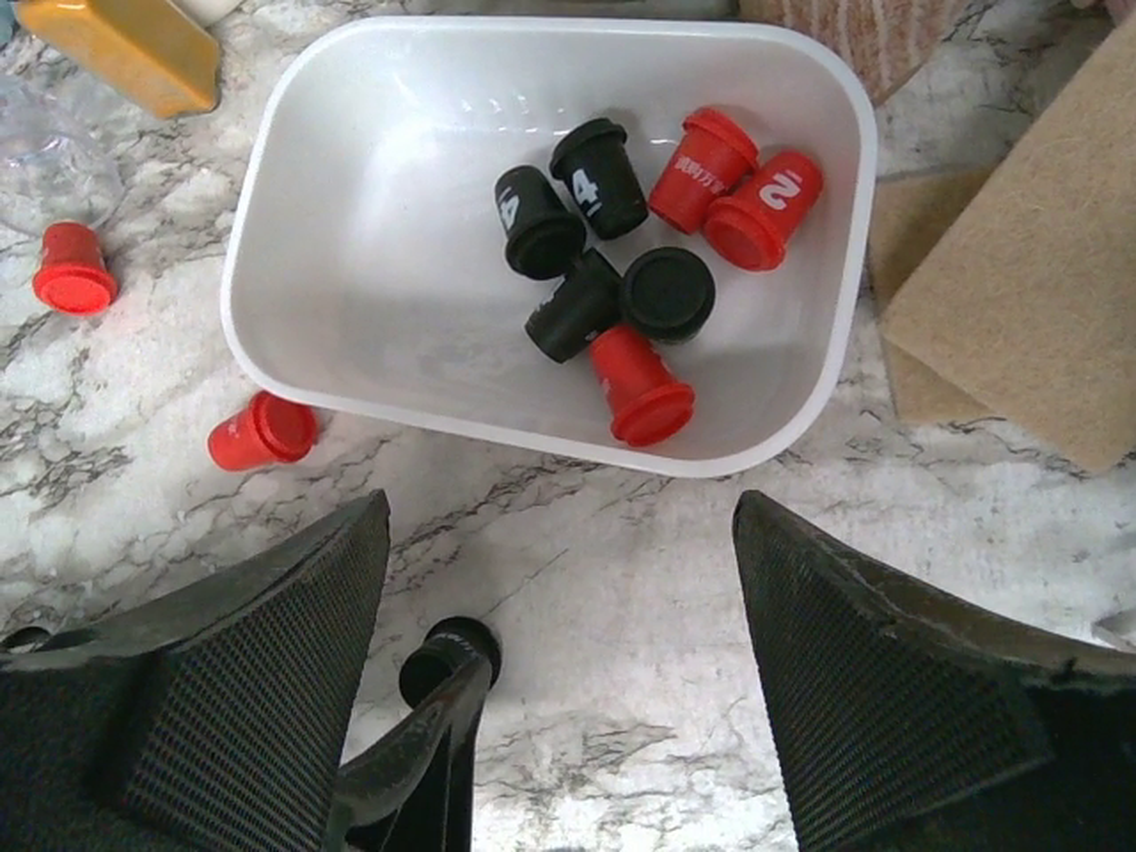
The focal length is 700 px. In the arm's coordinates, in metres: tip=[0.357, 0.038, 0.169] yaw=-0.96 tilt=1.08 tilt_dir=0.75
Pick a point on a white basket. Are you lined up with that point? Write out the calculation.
White basket: pixel (373, 300)
Going straight down, the gripper lands at: (651, 537)
Offset right in the picture ≈ -0.131 m
Offset up in the picture ≈ 0.115 m
Picture right, in the arm's axes = (cos(yaw), sin(yaw)) = (cos(-0.96), sin(-0.96)) = (0.574, -0.819)
Picture up, in the arm's axes = (-sin(yaw), cos(yaw)) = (0.819, 0.574)
Move = offset right · picture right + offset up · picture up = -0.131 · (0.574, -0.819) + 0.115 · (0.819, 0.574) = (0.019, 0.173) m
Target = tip + move = (0.357, 0.038) + (0.019, 0.173) = (0.376, 0.211) m
Length of the move = √(0.019² + 0.173²) = 0.174 m
Lined up (within 0.02 m)? 0.174 ≥ 0.02, so no
